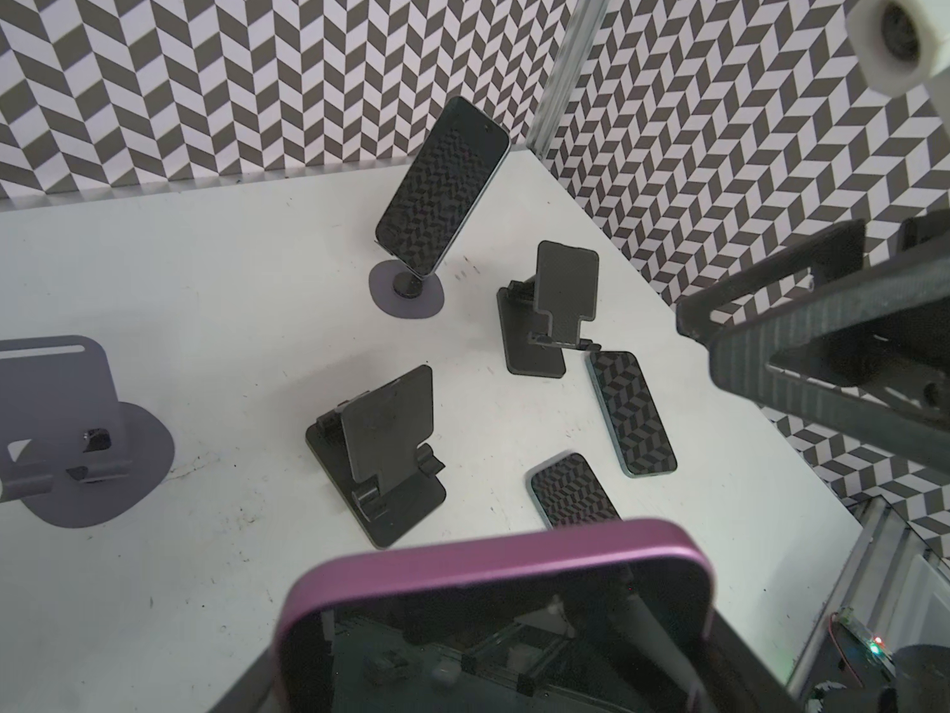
A grasp on the phone at column 459, row 158 requires a jaw opening of about 2.8 in.
Depth-wise, of the grey stand at column 95, row 460 and the phone at column 459, row 158, the nearer is the grey stand.
The black folding stand at column 548, row 304 lies at roughly 16.5 in from the camera.
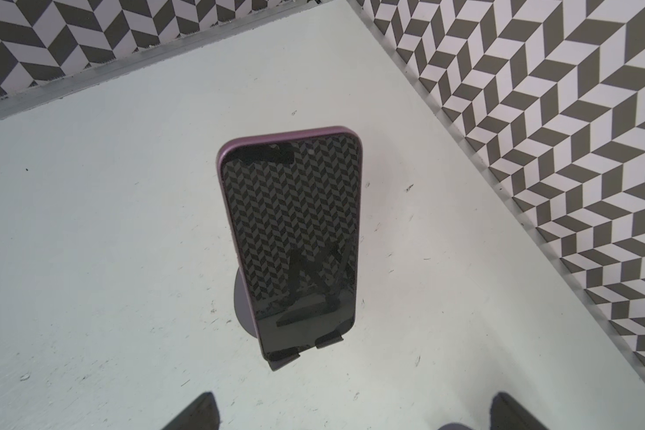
The phone at column 290, row 177 lies at roughly 5.6 in from the camera.
